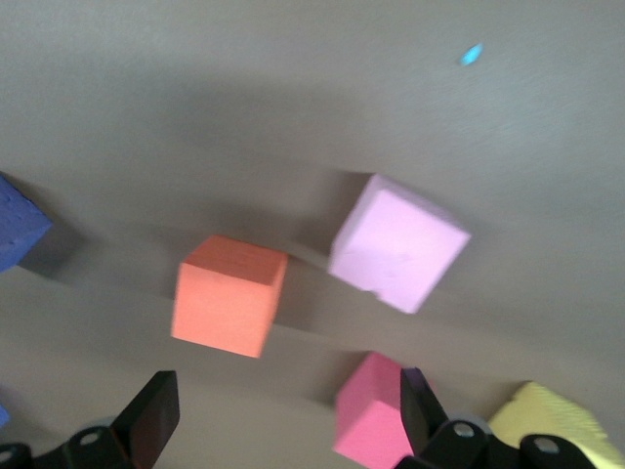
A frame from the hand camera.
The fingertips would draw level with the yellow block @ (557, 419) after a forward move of 4.2 inches.
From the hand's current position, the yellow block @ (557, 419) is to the right.
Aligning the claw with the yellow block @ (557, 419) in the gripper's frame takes 7.7 inches to the right and 3.6 inches down.
